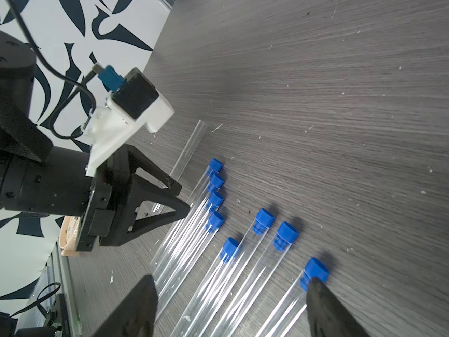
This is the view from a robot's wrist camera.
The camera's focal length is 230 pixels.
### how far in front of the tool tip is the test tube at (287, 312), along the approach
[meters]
Estimated 0.049 meters.

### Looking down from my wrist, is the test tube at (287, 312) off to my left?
Nope

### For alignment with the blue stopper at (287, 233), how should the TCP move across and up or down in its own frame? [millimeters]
Move the gripper 40 millimeters to the right and 52 millimeters down.

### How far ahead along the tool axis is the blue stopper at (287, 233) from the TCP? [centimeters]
Something like 8.2 centimeters.

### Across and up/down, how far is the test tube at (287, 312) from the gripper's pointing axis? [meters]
The in-plane displacement from the gripper axis to the test tube at (287, 312) amounts to 0.038 meters to the right and 0.097 meters down.

